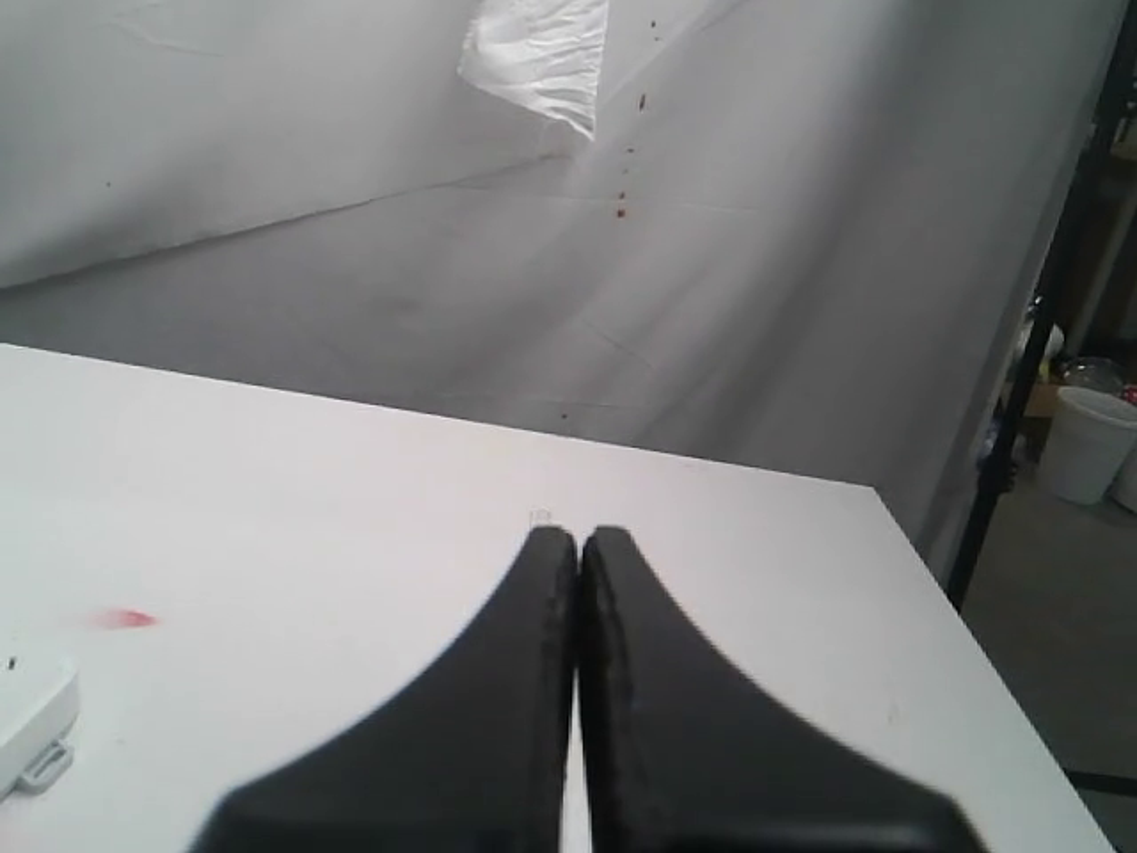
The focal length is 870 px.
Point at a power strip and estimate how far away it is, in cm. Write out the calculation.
Pixel: (38, 683)
Edge pixels: (39, 654), (39, 791)
Span in pixels = 791 - 654 = 137 px
Physical span: about 5.2 cm
Depth = focal length * physical span / span in pixels = 870 * 5.2 / 137 = 33.0 cm
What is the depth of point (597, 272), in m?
1.001
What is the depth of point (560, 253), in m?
0.990
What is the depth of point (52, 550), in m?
0.466
